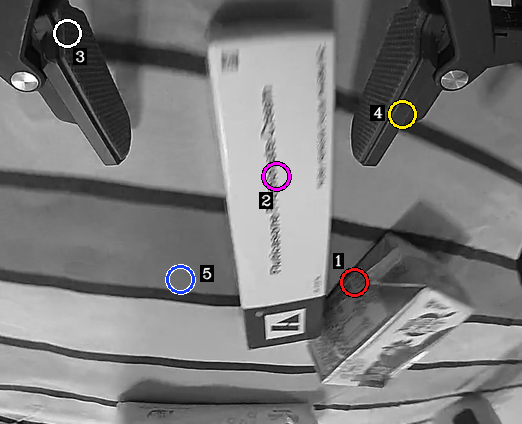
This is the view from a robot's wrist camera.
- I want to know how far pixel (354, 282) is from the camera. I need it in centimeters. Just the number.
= 17.5
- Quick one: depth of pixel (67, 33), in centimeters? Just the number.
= 6.9
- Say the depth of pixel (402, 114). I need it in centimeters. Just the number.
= 9.5
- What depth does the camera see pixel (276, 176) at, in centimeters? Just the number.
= 12.2
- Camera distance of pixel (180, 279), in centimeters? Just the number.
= 16.6
